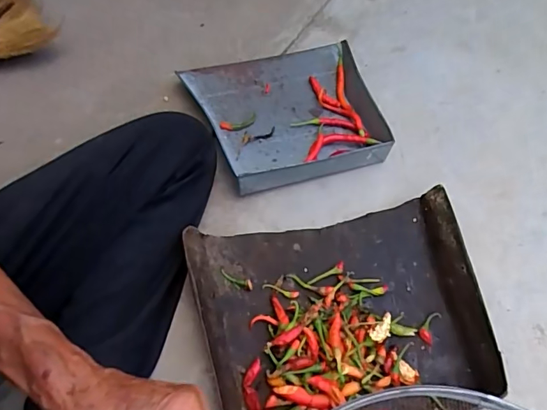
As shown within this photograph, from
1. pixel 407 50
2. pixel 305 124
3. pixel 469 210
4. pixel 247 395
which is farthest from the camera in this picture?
pixel 407 50

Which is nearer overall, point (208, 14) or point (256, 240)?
point (256, 240)

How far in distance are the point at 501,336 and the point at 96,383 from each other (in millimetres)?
466

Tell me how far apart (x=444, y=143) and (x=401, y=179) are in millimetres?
105

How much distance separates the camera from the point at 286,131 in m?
0.716

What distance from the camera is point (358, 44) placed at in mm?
806

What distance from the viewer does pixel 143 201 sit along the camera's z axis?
52.5 centimetres

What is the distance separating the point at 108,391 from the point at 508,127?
68.4 cm

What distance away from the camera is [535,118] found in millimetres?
723

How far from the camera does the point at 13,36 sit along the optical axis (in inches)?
29.84

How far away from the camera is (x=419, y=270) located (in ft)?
1.954

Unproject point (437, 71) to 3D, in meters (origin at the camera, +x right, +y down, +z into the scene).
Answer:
(0.293, -0.240, 0.778)

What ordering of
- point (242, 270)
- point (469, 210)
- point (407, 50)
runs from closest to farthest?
point (242, 270) < point (469, 210) < point (407, 50)

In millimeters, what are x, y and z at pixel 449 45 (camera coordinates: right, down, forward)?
(328, -298, 808)

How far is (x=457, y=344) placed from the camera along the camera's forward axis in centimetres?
55.4

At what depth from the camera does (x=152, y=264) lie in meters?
0.536

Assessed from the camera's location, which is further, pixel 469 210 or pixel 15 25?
pixel 15 25

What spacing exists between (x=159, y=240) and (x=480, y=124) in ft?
1.763

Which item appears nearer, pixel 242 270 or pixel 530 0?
pixel 242 270

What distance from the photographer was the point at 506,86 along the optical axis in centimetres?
76.6

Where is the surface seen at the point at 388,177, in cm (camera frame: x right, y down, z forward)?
(17.5, -4.3, 67.9)

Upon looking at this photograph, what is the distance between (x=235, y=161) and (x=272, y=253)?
162 millimetres
